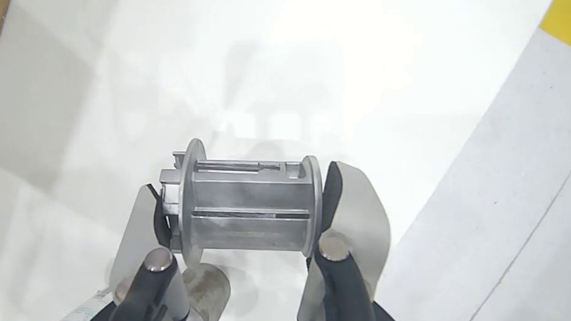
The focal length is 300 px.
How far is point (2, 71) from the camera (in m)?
0.212
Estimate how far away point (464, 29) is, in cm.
15.4
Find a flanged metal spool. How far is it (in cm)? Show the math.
Pixel: (253, 216)
Opposite edges: (157, 204), (321, 194)
Size in pixels = √((321 − 157)² + (204 − 194)²) = 164 px
True size ≈ 6.0 cm
Distance = focal length × true size / size in pixels = 300 × 6.0 / 164 = 11.0 cm
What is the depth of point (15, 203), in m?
0.230
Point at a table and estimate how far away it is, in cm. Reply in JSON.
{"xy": [302, 0], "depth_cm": 16.7}
